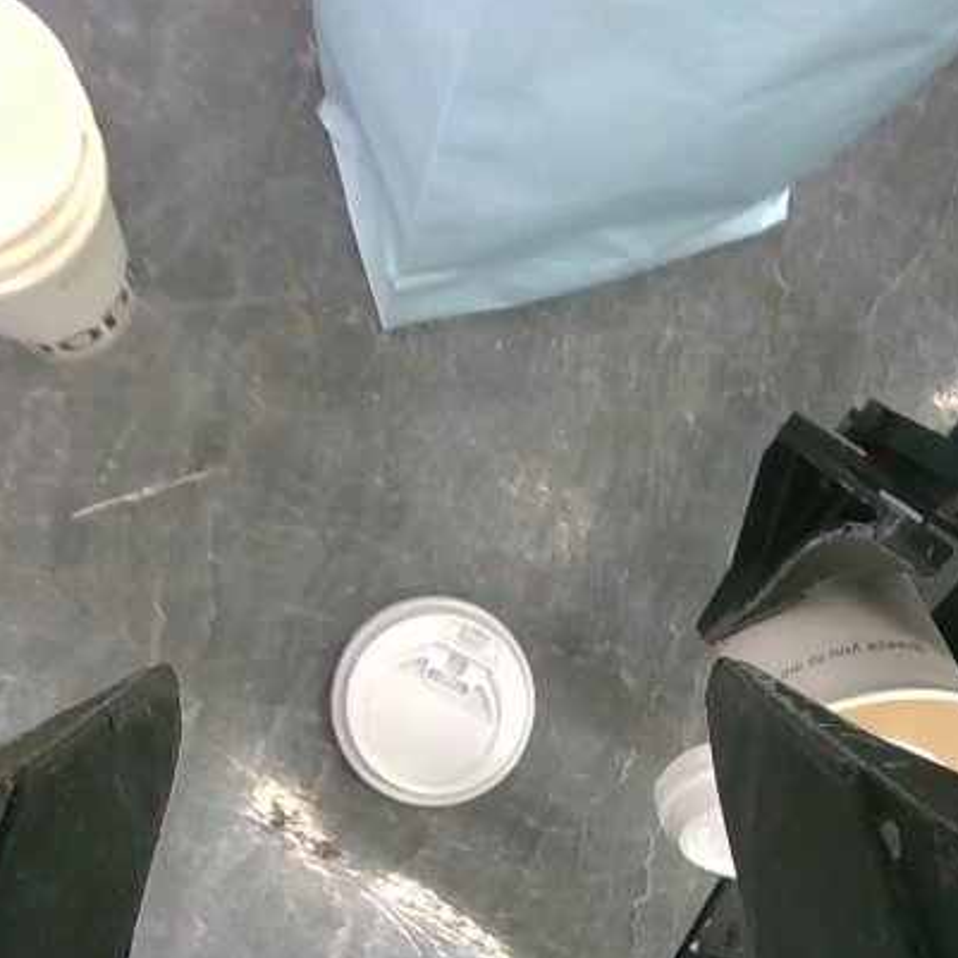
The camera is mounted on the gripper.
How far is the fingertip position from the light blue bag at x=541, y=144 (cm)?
19.3
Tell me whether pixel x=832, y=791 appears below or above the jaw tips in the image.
below
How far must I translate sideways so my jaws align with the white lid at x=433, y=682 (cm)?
left: 0.5
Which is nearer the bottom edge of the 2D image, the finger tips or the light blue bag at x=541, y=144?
the finger tips
